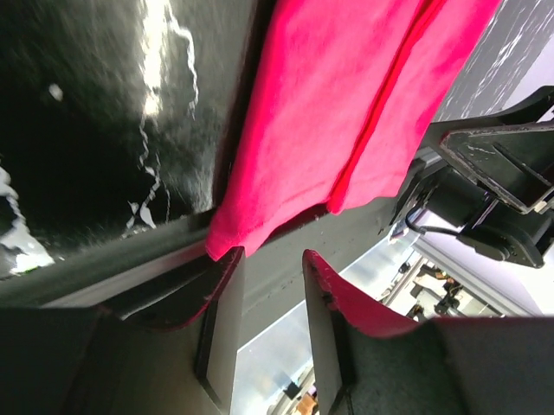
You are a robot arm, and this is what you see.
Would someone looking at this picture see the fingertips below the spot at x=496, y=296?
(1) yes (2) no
2

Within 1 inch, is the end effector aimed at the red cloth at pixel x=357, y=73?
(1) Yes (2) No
2

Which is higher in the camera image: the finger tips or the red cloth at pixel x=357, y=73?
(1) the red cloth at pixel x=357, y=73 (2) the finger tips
1

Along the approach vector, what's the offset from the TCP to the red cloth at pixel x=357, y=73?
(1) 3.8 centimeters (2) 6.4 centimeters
2

